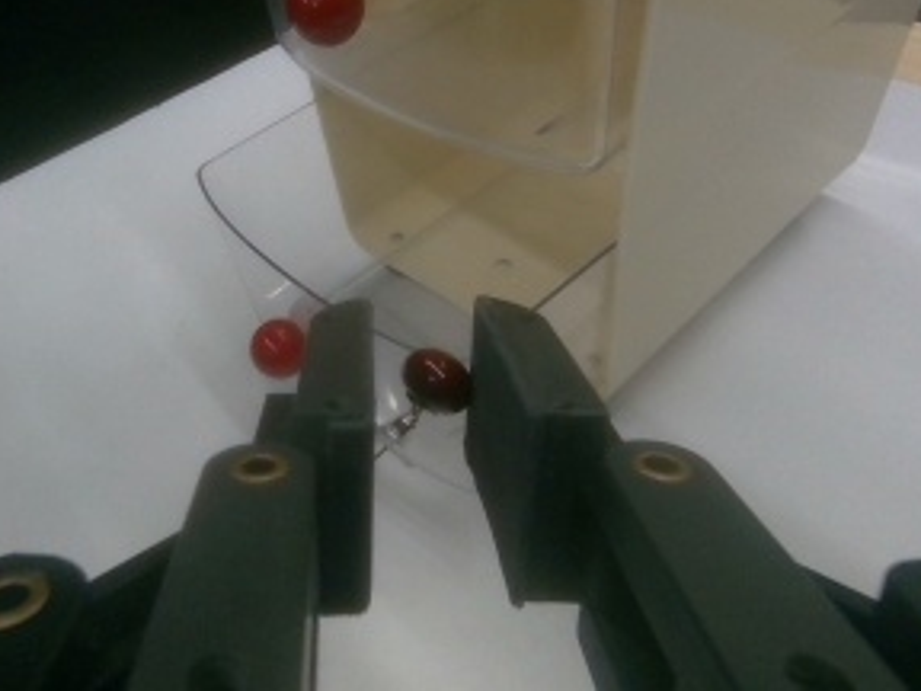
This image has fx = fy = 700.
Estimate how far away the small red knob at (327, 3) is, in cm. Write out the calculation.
True size ≈ 1.6 cm
Edges: (289, 3), (362, 3)
Apparent size = 362 - 289 = 73 px
Depth = focal length * true size / apparent size = 700 * 1.6 / 73 = 15.3 cm
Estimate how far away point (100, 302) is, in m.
0.306
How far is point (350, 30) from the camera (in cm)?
15.1
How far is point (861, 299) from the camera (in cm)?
23.7
